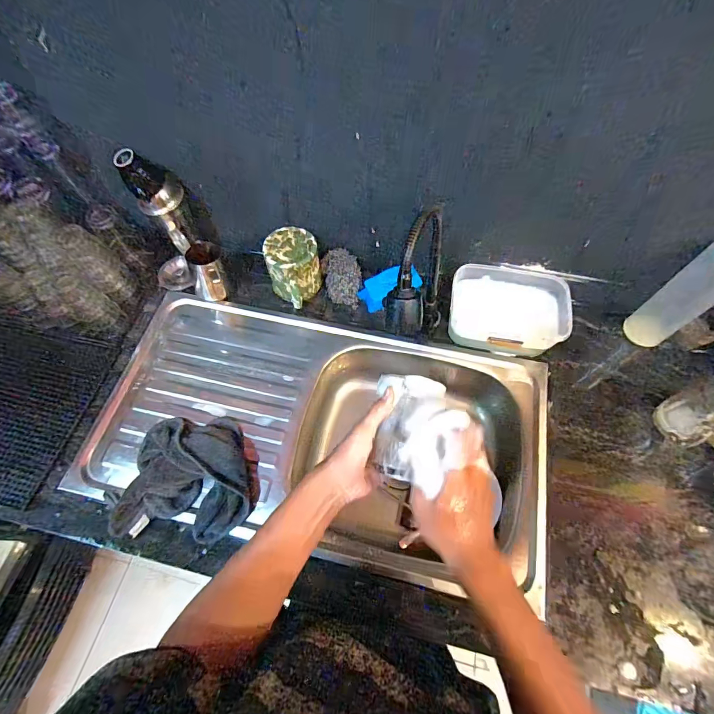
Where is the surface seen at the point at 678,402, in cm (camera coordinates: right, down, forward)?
(50.5, 7.3, 59.2)

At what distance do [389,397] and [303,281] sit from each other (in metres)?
0.367

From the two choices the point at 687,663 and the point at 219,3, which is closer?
the point at 687,663

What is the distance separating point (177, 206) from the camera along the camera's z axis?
695 mm

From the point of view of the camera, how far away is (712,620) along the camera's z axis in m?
0.505

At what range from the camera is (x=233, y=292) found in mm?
758

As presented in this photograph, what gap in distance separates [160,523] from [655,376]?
35.08 inches

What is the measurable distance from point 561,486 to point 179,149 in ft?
2.790

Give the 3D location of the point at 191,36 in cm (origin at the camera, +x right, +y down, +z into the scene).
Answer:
(-25.6, -49.3, 58.7)

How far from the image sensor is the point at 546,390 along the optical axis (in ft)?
2.158

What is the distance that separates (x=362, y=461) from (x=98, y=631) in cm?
142.1

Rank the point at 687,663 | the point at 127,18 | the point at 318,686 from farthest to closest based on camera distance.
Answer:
the point at 127,18 → the point at 687,663 → the point at 318,686

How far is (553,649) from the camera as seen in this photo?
0.494m

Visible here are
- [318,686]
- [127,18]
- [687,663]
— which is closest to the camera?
[318,686]

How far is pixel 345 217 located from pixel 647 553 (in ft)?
2.399

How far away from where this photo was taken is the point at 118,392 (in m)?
0.654

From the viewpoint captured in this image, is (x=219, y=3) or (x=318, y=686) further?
(x=219, y=3)

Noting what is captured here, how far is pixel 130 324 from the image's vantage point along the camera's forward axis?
2.405 feet

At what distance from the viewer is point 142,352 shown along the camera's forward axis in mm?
697

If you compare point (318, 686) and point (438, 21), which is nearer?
point (318, 686)

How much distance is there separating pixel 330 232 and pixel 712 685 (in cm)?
88.0

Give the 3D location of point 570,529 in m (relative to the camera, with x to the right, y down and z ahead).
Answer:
(0.319, 0.259, 0.558)

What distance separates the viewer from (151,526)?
556 mm
